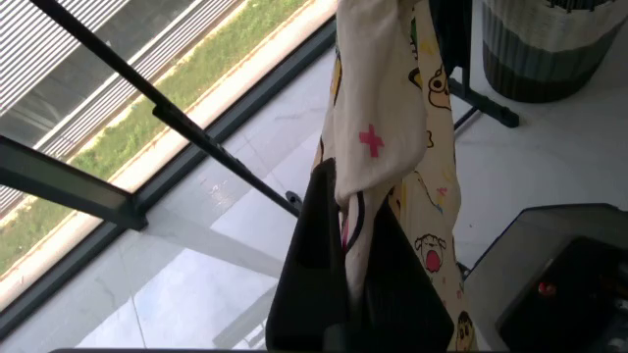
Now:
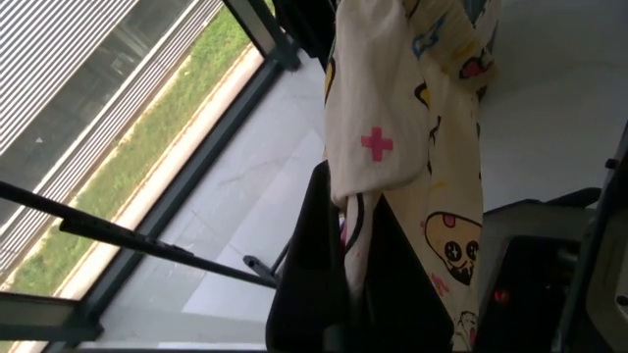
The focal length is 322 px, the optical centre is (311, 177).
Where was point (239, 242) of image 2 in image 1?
[284, 176]
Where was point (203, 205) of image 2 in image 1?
[256, 136]
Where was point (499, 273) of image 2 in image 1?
[550, 266]
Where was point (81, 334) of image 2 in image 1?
[130, 223]
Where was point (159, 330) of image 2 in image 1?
[195, 239]
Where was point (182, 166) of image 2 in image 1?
[242, 93]
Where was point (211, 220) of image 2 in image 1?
[261, 151]
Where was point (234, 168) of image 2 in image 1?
[292, 106]
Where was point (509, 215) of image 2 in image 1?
[577, 213]
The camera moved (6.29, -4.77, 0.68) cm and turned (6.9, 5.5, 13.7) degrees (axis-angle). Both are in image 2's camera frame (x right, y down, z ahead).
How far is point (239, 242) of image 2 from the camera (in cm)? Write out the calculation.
Same point in image 1: (284, 176)
Lens distortion: small
With the camera's turn undone = (284, 176) rotated by (-6.9, -5.5, -13.7) degrees = (258, 225)
Disparity in x = 258 - 239 = 19 px
Pixels from centre = 258 - 311 = -53 px
Depth = (focal length * move right - pixels from centre * move ahead) / disparity = (322 * 6.29 - (-53) * 0.68) / 19 = (2025.38 - (-36.04)) / 19 = 2061.42 / 19 = 108.5 cm
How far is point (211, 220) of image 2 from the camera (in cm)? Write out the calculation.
Same point in image 1: (261, 151)
Lens distortion: small
With the camera's turn undone = (261, 151) rotated by (-6.9, -5.5, -13.7) degrees = (229, 206)
Disparity in x = 229 - 211 = 18 px
Pixels from centre = 229 - 311 = -82 px
Depth = (focal length * move right - pixels from centre * move ahead) / disparity = (322 * 6.29 - (-82) * 0.68) / 18 = (2025.38 - (-55.76)) / 18 = 2081.14 / 18 = 115.6 cm
